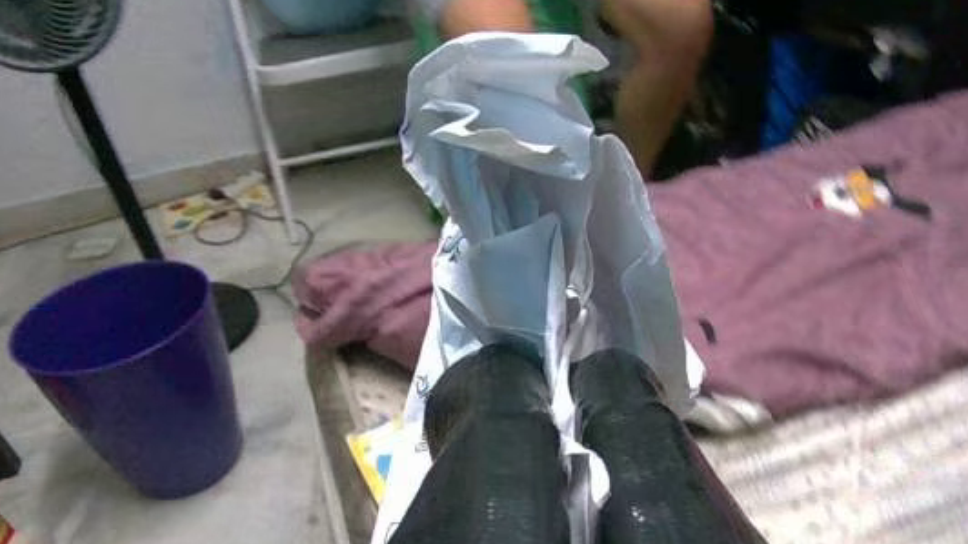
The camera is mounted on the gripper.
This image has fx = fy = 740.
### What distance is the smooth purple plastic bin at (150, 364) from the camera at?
91.6 centimetres

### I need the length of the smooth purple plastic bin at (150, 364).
33.3 centimetres

